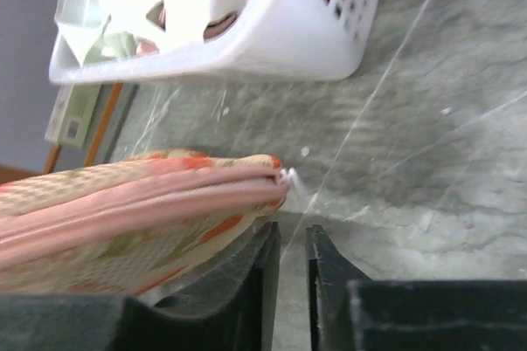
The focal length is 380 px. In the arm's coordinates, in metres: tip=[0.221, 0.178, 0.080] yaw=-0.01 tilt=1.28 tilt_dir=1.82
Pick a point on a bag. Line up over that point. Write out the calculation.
Bag: pixel (106, 227)
Where the gripper would land: (389, 253)
Offset right in the picture: about -0.019 m
Offset up in the picture: about -0.005 m (measured in the arm's xy plane; from this camera angle, the point appears above the landing spot)
Picture right, in the arm's axes = (cos(yaw), sin(yaw)) = (cos(-0.01), sin(-0.01)) = (1.000, -0.010)
Picture up, in the arm's axes = (-sin(yaw), cos(yaw)) = (0.010, 1.000)
Move = offset right * picture right + offset up * picture up = -0.019 * (1.000, -0.010) + (-0.005) * (0.010, 1.000) = (-0.019, -0.005) m
Target = tip + move = (0.221, 0.178) + (-0.019, -0.005) = (0.202, 0.173) m
Length of the move = sqrt((-0.019)^2 + (-0.005)^2) = 0.01965 m
Lined up before moving (within 0.02 m)? 0.01965 < 0.02, so yes
